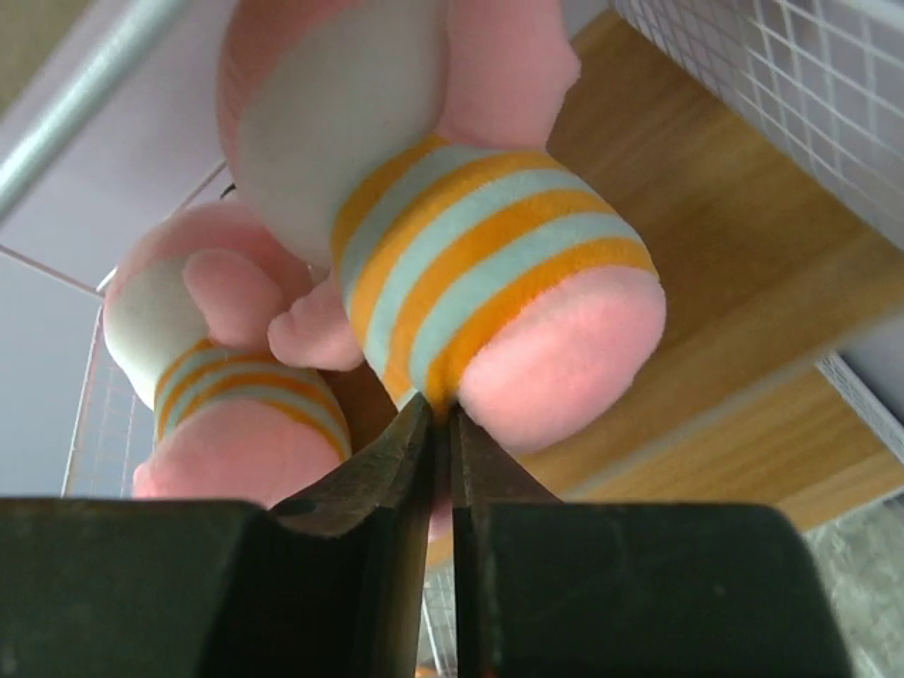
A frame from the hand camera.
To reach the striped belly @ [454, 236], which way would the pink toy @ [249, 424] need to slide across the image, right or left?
right
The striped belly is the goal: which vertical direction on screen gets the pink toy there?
up
